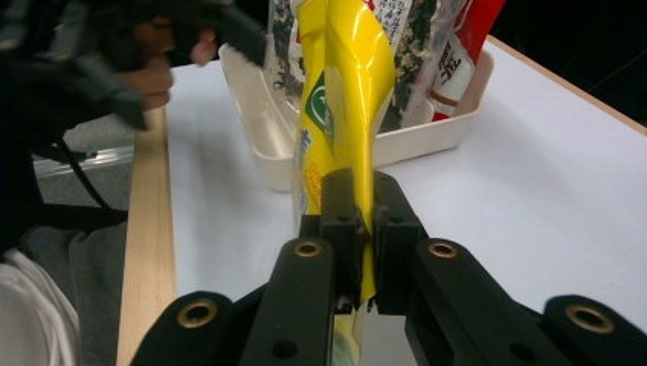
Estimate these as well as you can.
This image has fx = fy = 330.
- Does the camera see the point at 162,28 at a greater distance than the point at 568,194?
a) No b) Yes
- a
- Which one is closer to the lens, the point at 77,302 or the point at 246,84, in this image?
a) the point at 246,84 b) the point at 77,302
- b
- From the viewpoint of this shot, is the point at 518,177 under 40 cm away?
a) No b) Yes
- b
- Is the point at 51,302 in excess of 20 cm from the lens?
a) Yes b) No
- a
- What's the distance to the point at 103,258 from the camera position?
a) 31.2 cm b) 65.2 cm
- a
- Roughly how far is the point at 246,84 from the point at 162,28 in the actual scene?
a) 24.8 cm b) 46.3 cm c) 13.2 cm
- c
